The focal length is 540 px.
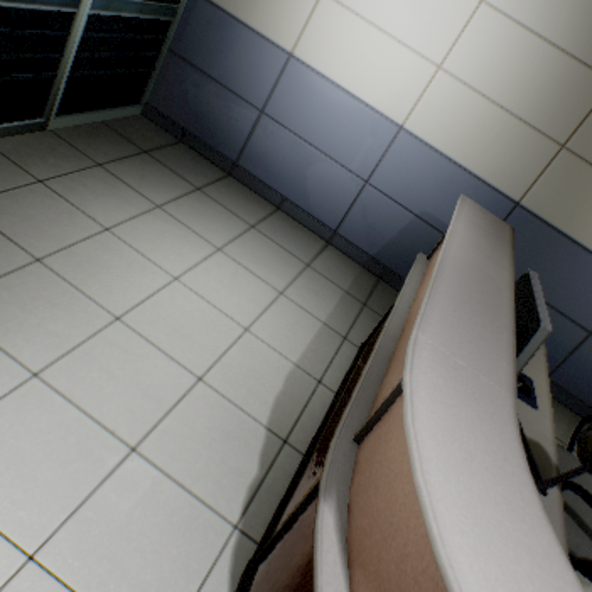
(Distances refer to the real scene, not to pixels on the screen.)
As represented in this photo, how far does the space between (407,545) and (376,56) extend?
3.30 m

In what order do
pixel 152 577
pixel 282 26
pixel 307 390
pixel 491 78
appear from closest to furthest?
pixel 152 577 < pixel 307 390 < pixel 491 78 < pixel 282 26

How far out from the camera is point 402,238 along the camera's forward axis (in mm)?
4134

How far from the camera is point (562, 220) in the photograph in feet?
11.9

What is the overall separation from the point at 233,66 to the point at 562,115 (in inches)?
96.3

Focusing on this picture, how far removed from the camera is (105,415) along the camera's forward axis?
2.34 meters

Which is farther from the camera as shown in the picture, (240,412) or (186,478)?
(240,412)

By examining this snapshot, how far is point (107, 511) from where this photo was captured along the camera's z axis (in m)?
2.08

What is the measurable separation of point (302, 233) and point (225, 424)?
2.05 m

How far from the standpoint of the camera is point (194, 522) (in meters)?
2.20

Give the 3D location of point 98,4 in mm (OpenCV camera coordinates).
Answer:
(-1232, -1841, 3264)

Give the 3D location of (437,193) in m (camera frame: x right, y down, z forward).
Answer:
(1.06, -0.78, 3.88)

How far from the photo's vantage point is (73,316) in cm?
263

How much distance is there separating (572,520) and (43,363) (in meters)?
2.26

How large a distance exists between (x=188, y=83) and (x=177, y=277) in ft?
6.36

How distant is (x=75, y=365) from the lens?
2.45 m

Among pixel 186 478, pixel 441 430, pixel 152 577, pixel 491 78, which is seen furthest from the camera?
pixel 491 78

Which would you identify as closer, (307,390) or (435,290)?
(435,290)

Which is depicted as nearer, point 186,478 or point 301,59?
point 186,478

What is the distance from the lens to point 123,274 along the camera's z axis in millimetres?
2995

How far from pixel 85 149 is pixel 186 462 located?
2.38m

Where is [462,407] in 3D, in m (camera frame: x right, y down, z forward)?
(0.42, 0.27, 1.36)

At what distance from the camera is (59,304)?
2646mm
